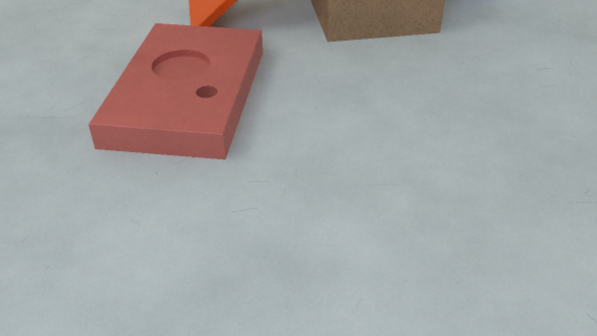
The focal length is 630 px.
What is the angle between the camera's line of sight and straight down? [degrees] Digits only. 50
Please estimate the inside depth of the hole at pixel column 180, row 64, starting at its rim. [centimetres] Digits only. 0.4
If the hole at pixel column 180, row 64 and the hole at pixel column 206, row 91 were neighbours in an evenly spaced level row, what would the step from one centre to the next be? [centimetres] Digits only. 3.1
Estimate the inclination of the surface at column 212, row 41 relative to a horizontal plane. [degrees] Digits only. 0
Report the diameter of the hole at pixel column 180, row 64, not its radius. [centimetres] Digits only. 3.1
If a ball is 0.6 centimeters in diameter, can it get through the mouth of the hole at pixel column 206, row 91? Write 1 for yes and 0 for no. 1
